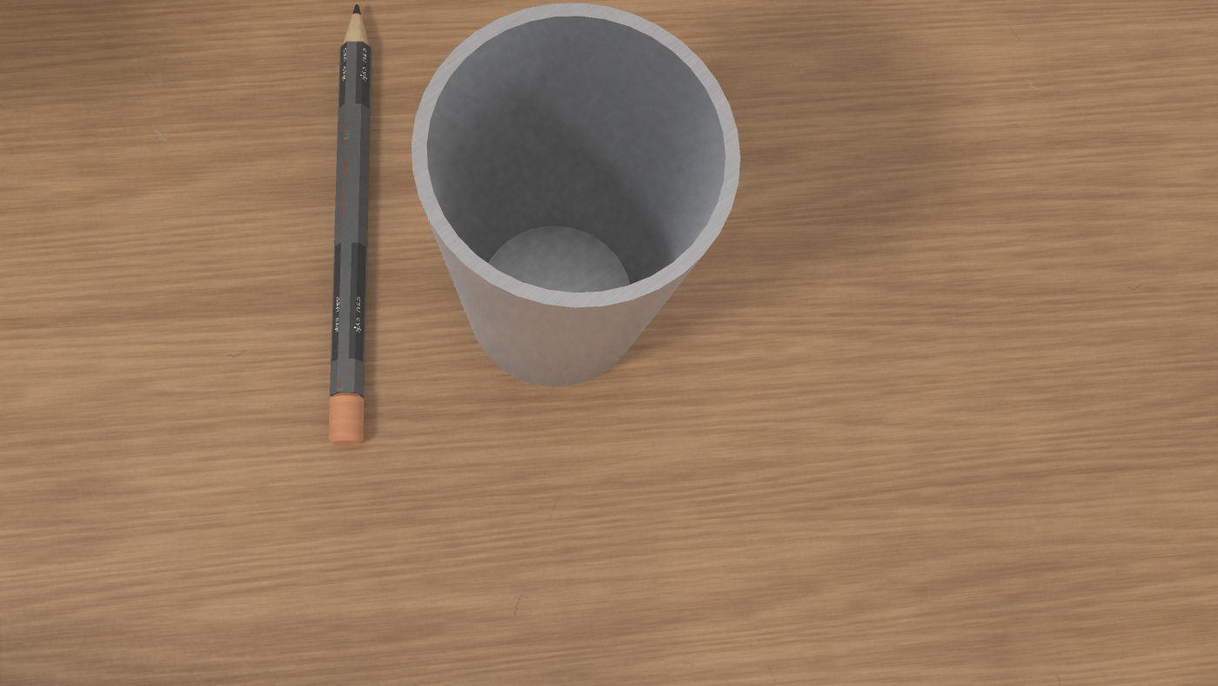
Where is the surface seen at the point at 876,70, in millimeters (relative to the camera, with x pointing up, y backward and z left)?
(76, -413, -75)

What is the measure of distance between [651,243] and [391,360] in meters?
0.075

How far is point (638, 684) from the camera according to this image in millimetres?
361

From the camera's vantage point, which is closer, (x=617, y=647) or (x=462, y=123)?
(x=462, y=123)

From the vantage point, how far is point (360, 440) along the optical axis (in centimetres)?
36.7

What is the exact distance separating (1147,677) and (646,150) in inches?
7.24

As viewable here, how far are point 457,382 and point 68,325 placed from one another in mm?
100

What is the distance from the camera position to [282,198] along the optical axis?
1.275 ft

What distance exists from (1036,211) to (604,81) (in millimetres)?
146

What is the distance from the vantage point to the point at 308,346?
37.8 cm

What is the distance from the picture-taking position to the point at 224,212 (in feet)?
1.267

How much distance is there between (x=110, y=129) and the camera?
15.36 inches

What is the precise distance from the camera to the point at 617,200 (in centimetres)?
36.5

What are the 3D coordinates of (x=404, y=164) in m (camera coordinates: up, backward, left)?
(0.048, -0.394, 0.055)

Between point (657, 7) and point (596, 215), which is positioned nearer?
point (596, 215)

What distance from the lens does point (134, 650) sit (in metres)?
0.354

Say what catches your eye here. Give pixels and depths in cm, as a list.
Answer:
- pencil [351,238]: 37.9 cm

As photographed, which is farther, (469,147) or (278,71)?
(278,71)
